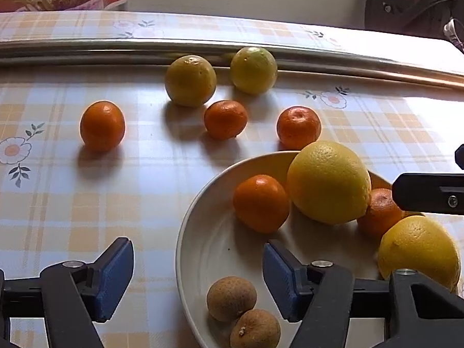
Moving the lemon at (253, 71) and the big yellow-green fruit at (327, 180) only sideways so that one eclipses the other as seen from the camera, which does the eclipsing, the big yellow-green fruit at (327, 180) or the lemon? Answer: The big yellow-green fruit.
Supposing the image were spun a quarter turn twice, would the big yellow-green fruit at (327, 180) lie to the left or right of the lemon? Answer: Left.
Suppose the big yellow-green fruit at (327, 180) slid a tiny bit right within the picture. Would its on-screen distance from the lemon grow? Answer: Yes.
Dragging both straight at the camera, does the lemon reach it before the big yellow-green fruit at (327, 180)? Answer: No.
